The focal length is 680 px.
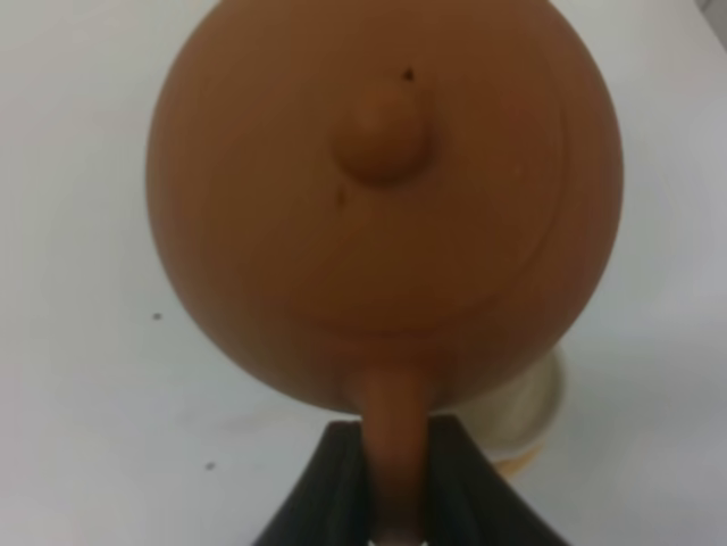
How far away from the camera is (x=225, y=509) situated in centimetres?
23.3

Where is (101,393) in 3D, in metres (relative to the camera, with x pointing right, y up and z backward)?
(-0.090, -0.040, -0.238)

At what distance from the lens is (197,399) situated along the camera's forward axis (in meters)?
0.243

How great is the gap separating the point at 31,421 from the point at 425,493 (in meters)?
0.177

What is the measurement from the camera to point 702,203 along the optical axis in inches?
12.02

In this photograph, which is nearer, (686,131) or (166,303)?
(166,303)

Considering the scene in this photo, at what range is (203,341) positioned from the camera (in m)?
0.250

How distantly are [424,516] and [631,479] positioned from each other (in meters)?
0.188

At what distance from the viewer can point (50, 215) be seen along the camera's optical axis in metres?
0.255

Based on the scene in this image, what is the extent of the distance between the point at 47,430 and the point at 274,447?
0.076 meters

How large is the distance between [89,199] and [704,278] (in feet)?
0.828

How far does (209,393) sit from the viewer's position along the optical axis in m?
0.244

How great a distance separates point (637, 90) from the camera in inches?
12.54

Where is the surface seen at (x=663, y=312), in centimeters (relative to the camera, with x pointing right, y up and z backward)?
(12.5, -1.4, -28.5)

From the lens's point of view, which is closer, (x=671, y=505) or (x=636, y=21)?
(x=671, y=505)

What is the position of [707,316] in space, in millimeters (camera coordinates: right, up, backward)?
(144, -16, -288)

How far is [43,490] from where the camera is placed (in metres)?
0.225

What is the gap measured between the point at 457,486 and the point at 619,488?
0.195m

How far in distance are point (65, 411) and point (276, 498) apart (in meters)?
0.078

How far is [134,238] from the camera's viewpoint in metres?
0.257
